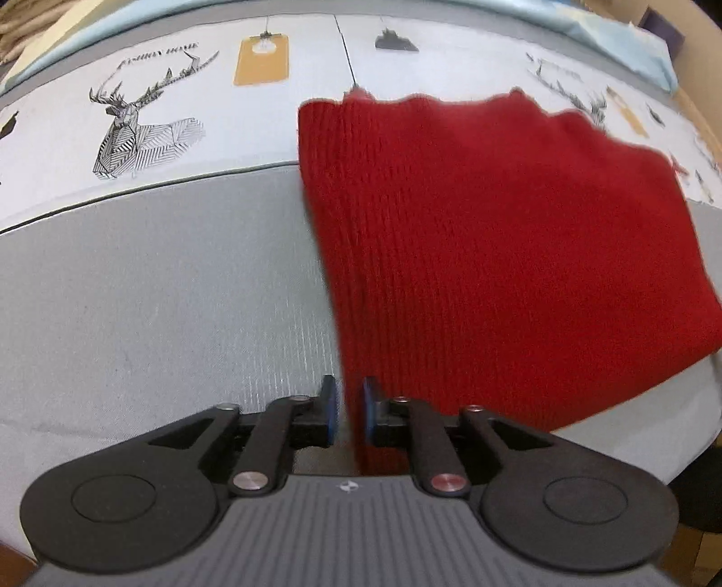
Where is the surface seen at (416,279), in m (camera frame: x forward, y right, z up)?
(0.184, 0.036, 0.012)

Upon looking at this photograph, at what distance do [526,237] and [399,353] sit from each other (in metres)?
0.127

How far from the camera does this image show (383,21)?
359 mm

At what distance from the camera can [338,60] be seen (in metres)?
0.310

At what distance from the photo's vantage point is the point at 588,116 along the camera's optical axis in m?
0.340

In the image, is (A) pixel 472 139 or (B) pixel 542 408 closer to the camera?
(B) pixel 542 408

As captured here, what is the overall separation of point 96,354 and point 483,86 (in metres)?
0.477

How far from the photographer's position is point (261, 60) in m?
0.301

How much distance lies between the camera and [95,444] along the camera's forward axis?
171 millimetres

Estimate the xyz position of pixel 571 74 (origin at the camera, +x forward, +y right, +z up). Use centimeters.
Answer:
(38.1, 37.3, 38.6)

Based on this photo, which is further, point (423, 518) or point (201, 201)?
point (201, 201)

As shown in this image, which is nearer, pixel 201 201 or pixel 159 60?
pixel 201 201

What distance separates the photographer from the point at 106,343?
0.196 metres

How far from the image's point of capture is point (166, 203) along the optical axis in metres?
0.234

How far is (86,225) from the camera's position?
22.2 centimetres

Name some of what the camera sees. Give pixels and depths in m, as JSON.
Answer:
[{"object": "red knitted garment", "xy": [496, 252], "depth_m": 0.202}, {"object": "deer drawing", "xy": [135, 131], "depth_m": 0.257}]

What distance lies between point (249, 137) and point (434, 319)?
22.1 centimetres

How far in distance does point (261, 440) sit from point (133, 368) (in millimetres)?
174
